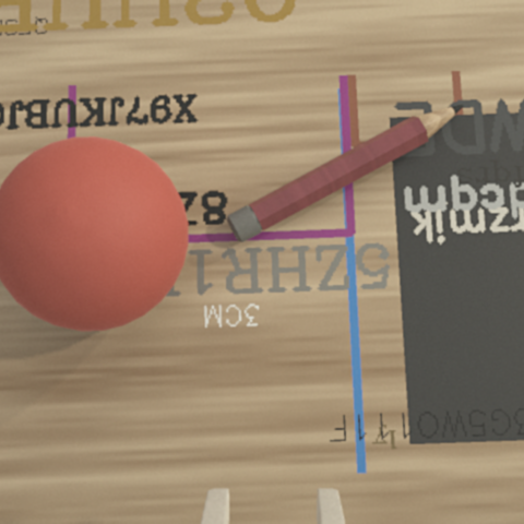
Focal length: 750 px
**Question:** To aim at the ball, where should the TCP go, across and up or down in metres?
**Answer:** Left: 0.047m and up: 0.049m.

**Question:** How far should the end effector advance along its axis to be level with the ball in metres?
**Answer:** ~0.045m.

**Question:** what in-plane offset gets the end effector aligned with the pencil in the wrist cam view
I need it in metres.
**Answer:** Right: 0.021m and up: 0.053m.

